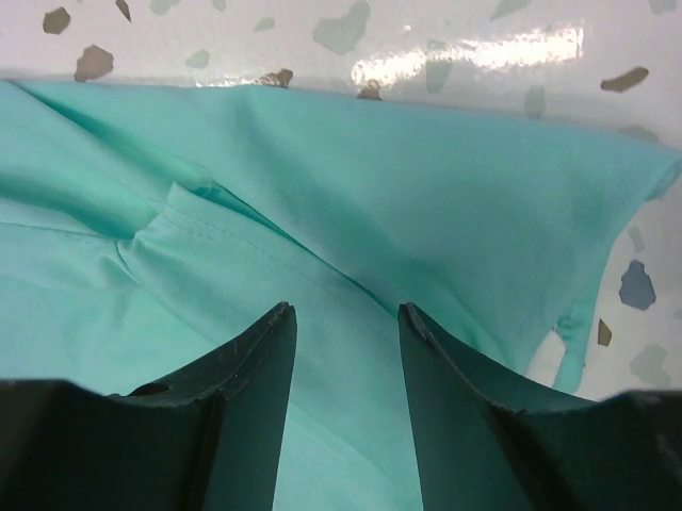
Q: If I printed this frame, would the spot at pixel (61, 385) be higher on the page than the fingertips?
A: No.
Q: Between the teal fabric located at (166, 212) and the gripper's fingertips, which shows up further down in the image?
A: In the image, the gripper's fingertips appear further down.
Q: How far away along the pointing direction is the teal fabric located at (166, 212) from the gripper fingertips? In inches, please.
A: 1.6 inches along the approach axis.
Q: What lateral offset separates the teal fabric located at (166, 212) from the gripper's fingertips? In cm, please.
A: 7.1 centimetres to the left, more or less.
